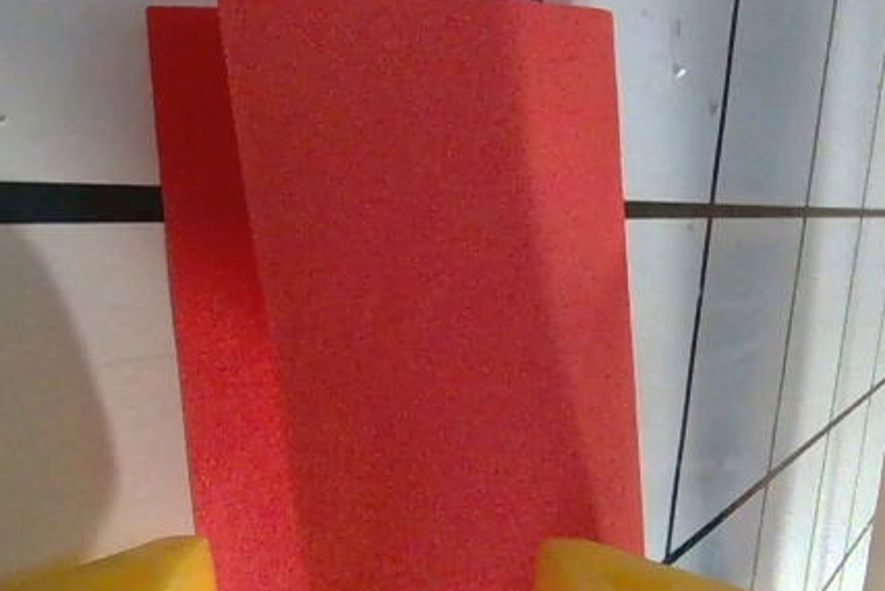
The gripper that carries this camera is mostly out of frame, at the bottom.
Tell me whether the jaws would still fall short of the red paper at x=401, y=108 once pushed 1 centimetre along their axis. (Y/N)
Y

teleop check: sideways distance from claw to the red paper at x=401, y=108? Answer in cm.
0.3 centimetres right

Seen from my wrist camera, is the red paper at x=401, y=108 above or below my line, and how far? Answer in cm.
4.8 centimetres up

